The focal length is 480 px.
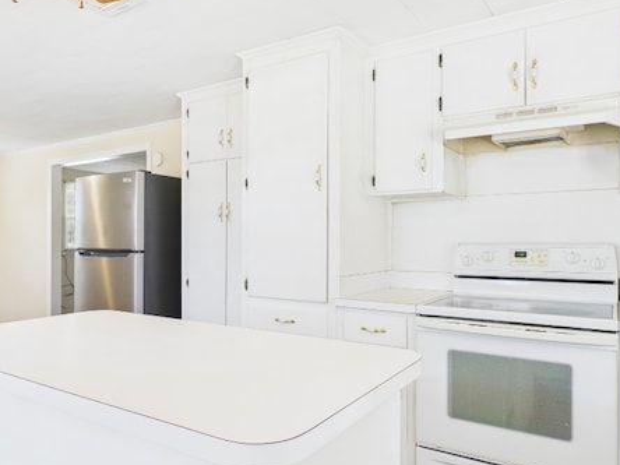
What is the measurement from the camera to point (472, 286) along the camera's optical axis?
2.51 m

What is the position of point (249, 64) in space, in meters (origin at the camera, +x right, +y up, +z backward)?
(-0.34, 0.96, -2.71)

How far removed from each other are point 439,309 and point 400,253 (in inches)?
31.4

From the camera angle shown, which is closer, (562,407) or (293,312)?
(562,407)

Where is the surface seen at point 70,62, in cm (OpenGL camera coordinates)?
(-141, 101, -285)

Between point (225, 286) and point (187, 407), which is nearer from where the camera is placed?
point (187, 407)

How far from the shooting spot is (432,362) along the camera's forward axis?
2.09 metres

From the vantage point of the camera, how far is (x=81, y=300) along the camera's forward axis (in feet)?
11.9

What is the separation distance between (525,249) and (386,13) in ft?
4.40

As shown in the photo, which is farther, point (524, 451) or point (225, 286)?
point (225, 286)

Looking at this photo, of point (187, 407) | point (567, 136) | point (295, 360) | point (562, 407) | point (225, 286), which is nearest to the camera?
point (187, 407)

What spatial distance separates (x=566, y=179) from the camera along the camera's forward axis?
7.80ft

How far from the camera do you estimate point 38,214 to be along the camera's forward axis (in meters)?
5.54

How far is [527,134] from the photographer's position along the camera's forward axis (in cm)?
220

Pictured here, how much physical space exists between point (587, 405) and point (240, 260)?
2.06 meters

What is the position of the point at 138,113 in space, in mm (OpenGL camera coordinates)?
(-1411, 983, -3971)

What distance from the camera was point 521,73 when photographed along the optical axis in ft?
7.18

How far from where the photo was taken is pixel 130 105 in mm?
3736

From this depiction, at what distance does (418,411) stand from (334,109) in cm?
150

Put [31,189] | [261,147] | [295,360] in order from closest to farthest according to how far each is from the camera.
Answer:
[295,360] → [261,147] → [31,189]

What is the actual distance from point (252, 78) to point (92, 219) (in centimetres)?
175

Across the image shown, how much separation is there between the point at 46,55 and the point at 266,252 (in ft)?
5.53

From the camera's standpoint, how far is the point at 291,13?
87.4 inches
